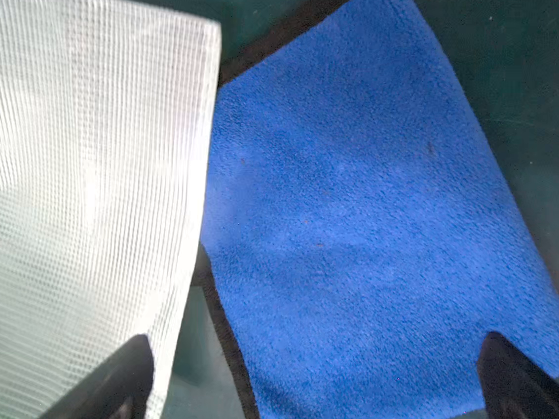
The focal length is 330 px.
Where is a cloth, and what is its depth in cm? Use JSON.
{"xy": [365, 209], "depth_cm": 14.8}
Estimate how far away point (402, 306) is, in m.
0.153
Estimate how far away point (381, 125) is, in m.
0.142
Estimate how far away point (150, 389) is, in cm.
9.2
